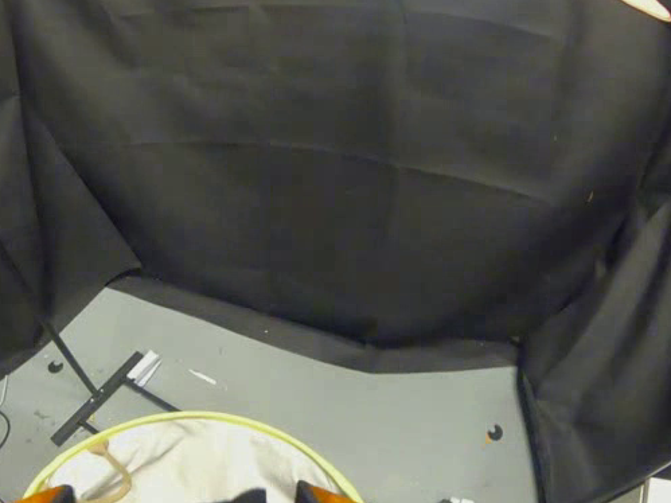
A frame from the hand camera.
Let me know whether the spot at pixel (209, 289) is farther from the camera than 74 centimeters. True or false? true
From the viewpoint of this shot, is the spot at pixel (479, 388) under 170 centimeters away? True or false? true
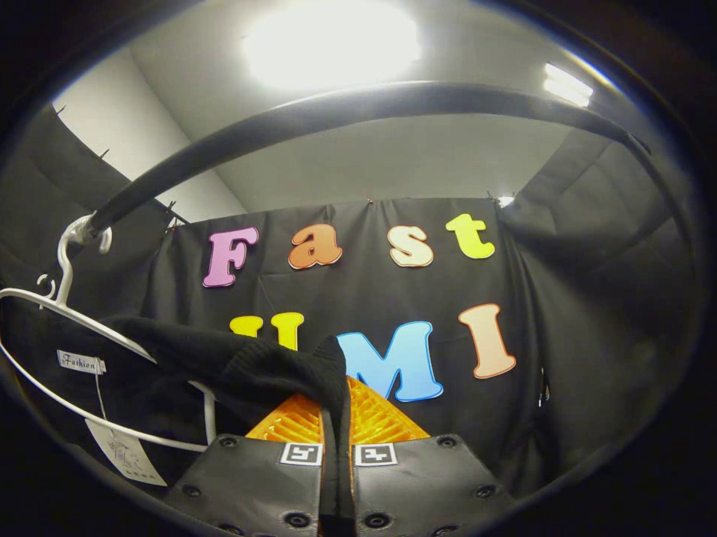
Let me know whether the spot at pixel (373, 338) is farther from the camera than 200 centimeters. True or false? false
From the viewpoint of this shot, is the spot at pixel (268, 206) under 680 centimeters away? True or false? true
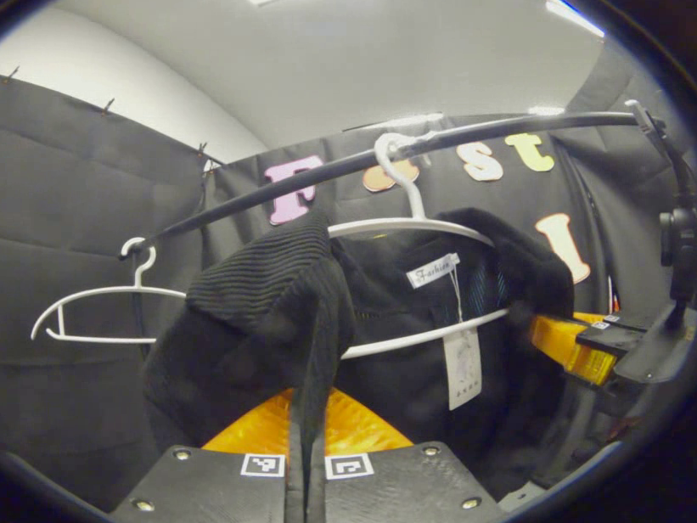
Let me know whether the black rail at (357, 163) is farther from the camera than 10 centimeters. True or false? true
From the viewpoint of this shot, is the black garment at (264, 313) under 20 centimeters away? True or false? true
